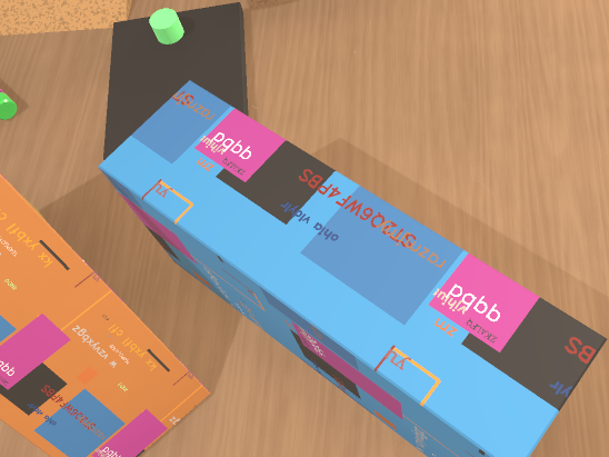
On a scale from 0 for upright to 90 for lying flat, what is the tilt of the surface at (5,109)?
1 deg
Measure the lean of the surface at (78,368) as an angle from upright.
30 deg
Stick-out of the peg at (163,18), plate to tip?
0.013 meters
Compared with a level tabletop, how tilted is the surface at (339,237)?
0 deg
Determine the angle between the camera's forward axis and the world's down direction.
31 deg
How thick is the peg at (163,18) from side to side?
0.019 meters
